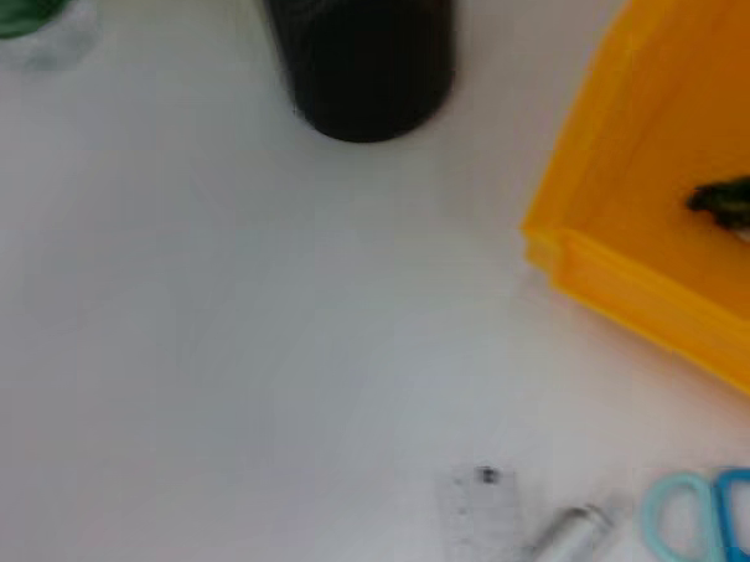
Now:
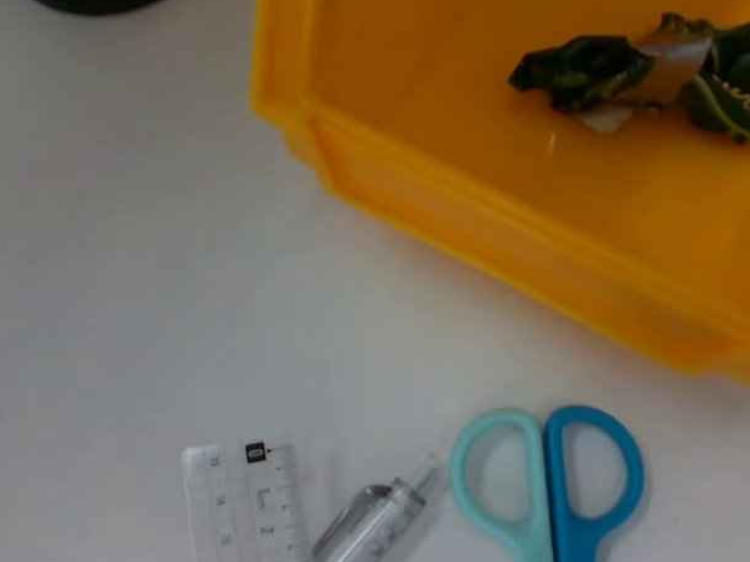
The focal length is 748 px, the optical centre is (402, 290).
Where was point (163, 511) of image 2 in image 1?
[417, 515]
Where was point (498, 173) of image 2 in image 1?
[672, 273]
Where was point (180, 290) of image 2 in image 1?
[427, 350]
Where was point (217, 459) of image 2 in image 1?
[459, 480]
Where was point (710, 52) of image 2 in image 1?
out of view
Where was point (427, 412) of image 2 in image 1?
[617, 456]
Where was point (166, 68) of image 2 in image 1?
[415, 183]
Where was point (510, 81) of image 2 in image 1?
[687, 205]
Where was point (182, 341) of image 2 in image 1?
[429, 389]
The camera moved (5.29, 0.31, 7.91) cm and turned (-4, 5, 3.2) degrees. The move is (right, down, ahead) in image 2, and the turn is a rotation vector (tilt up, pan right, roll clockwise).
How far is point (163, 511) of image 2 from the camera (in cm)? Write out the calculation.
Same point in image 1: (417, 515)
Lens distortion: small
Without the rotation = (417, 515) rotated by (4, -5, -3.2) degrees = (363, 460)
Parallax in x = 363 - 163 = 200 px
Pixels from centre = 363 - 402 = -39 px
Depth = (focal length * move right - pixels from centre * move ahead) / parallax = (748 * 5.29 - (-39) * 7.91) / 200 = (3956.92 - (-308.49)) / 200 = 4265.41 / 200 = 21.3 cm
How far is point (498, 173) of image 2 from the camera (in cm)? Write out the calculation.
Same point in image 1: (672, 273)
Lens distortion: small
Without the rotation = (672, 273) rotated by (4, -5, -3.2) degrees = (599, 209)
Parallax in x = 599 - 498 = 101 px
Pixels from centre = 599 - 402 = 197 px
Depth = (focal length * move right - pixels from centre * move ahead) / parallax = (748 * 5.29 - 197 * 7.91) / 101 = (3956.92 - 1558.27) / 101 = 2398.65 / 101 = 23.7 cm
